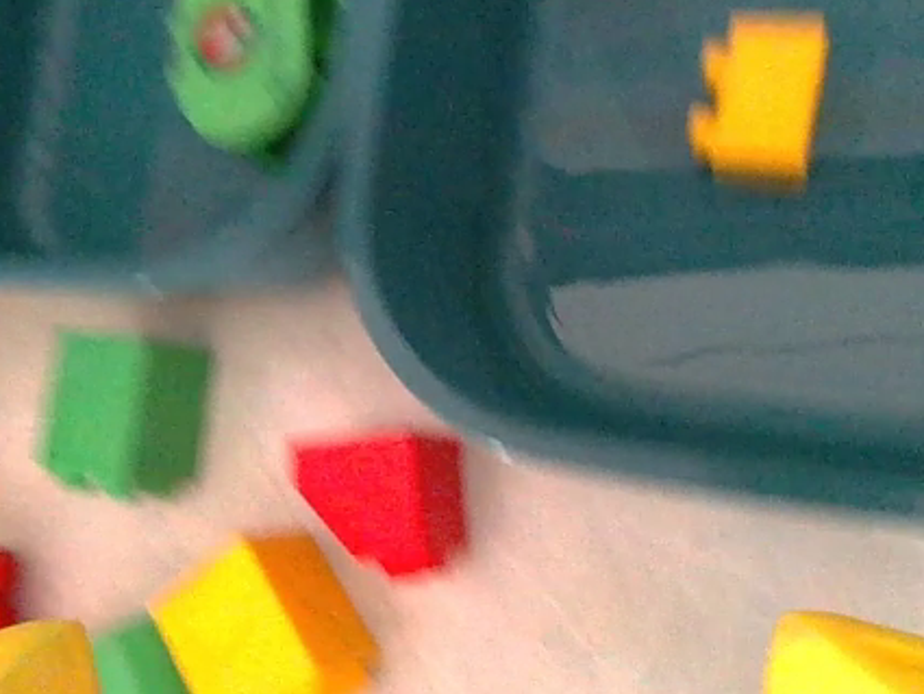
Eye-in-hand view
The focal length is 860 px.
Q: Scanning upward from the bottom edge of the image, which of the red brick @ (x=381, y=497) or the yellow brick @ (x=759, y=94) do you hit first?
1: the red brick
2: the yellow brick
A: 1: the red brick
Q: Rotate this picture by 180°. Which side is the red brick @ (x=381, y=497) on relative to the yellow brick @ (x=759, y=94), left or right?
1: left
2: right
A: 2: right
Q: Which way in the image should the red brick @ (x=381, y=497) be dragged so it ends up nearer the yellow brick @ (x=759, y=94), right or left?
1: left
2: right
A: 2: right
